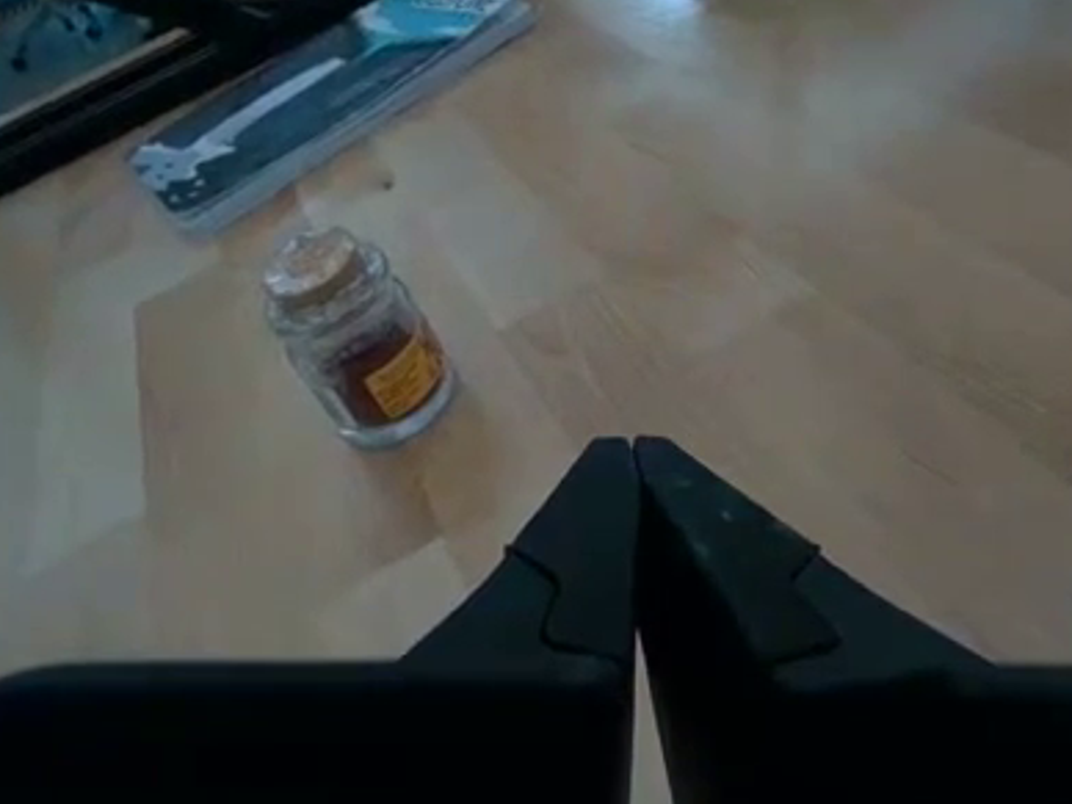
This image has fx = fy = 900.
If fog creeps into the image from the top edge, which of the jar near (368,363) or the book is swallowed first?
the book
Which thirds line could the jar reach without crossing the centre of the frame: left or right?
left
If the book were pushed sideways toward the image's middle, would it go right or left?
right
